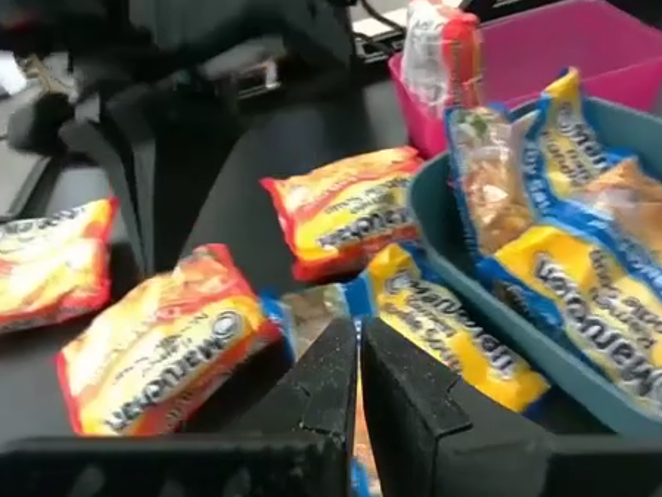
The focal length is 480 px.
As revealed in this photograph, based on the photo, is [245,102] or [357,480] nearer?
[357,480]

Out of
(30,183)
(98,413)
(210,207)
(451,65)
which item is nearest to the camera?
(98,413)

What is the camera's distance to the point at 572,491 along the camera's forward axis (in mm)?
36

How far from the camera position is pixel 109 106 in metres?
0.196

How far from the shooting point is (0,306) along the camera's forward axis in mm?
364

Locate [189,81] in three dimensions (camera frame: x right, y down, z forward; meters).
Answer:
(-0.060, -0.070, 0.199)

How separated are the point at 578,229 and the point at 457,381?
0.205m

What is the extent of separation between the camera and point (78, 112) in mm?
219

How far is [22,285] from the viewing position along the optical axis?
374 mm

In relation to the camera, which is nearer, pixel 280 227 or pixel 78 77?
pixel 78 77

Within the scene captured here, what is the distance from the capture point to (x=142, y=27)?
19.1 centimetres

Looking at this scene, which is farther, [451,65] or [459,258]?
[451,65]

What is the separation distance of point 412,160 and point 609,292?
0.189 metres

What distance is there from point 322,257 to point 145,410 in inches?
5.67

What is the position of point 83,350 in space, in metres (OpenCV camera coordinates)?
(-0.166, 0.068, 0.311)

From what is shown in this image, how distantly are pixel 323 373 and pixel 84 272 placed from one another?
356 millimetres

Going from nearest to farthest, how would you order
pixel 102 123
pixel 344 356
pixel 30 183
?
pixel 344 356
pixel 102 123
pixel 30 183

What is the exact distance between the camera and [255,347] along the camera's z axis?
288mm

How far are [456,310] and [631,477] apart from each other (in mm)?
232

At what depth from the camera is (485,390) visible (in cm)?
23.9

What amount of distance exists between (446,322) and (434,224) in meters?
0.068

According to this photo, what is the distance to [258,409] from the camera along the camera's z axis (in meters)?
0.064

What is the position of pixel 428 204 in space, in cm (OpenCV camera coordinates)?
(5.8, -2.7, 29.0)
